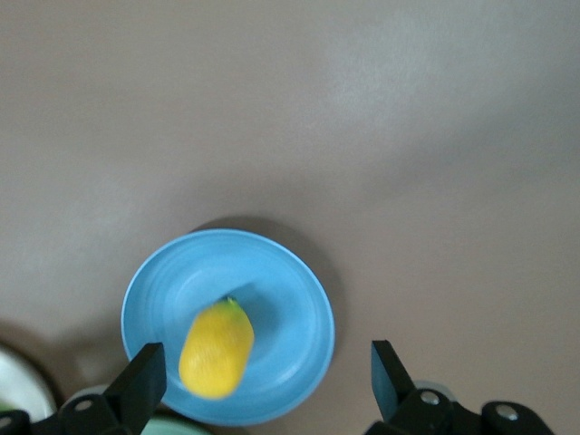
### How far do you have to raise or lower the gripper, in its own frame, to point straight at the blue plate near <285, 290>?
down: 29 millimetres

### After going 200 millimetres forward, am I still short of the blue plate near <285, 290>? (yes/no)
no

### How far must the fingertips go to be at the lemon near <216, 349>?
154 millimetres

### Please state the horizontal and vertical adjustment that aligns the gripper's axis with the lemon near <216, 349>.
left: 53 millimetres, then down: 67 millimetres

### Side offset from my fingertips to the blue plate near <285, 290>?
right: 6 millimetres

